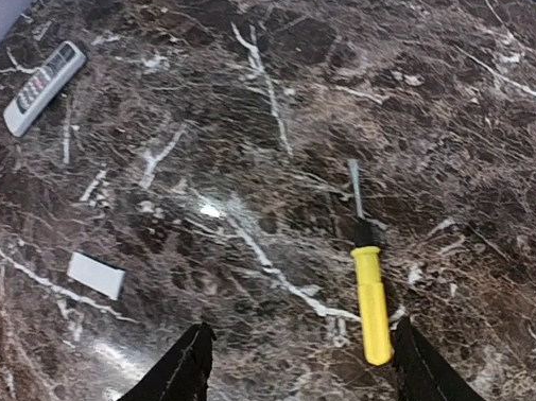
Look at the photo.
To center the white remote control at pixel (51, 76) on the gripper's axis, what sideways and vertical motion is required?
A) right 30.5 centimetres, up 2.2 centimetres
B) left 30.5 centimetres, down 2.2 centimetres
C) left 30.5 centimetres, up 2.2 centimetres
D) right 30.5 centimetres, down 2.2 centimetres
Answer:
C) left 30.5 centimetres, up 2.2 centimetres
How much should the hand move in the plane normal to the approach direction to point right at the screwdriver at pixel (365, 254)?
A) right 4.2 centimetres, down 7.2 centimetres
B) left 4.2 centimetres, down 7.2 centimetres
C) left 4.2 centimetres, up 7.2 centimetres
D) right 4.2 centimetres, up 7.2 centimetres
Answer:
A) right 4.2 centimetres, down 7.2 centimetres
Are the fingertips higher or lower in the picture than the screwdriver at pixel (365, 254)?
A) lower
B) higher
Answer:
A) lower
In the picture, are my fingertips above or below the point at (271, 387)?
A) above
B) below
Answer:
A) above
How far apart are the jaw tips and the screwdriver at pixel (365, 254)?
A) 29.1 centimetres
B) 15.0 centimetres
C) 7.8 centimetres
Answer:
B) 15.0 centimetres
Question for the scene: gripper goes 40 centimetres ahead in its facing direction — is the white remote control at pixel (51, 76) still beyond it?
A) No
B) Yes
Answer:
A) No
